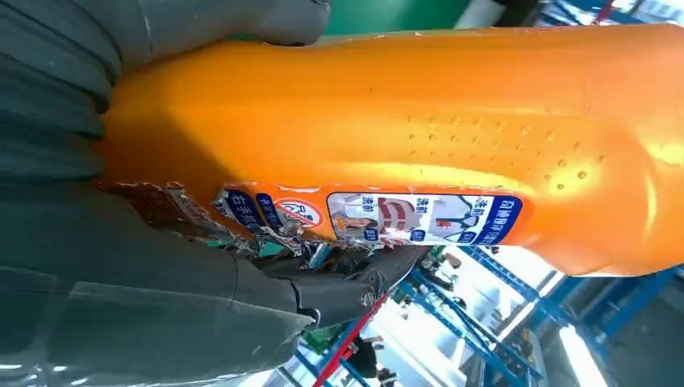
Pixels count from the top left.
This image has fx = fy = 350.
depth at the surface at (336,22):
39.7 centimetres
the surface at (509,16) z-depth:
61.6 centimetres
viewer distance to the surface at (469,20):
67.1 centimetres
